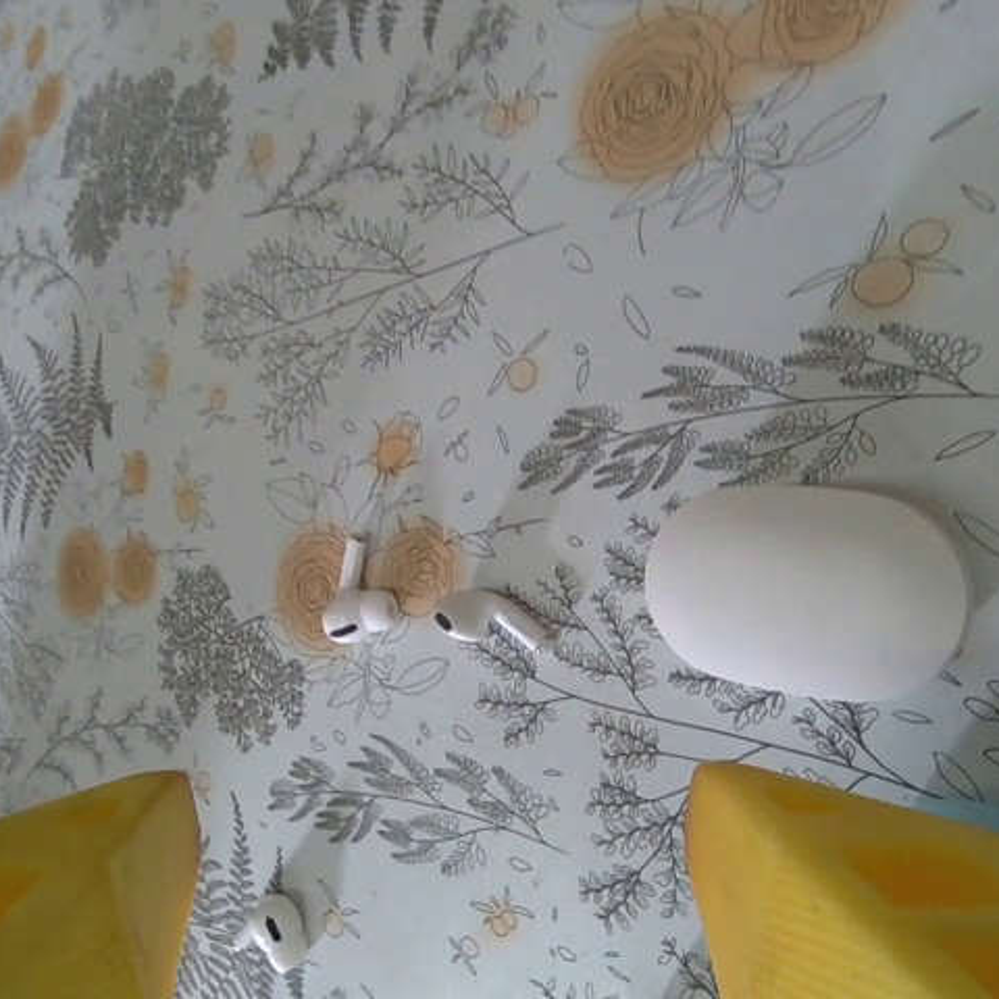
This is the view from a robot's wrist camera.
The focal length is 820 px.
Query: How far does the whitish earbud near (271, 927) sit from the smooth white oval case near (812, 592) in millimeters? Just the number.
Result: 197
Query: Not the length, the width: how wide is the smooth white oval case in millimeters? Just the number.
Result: 41
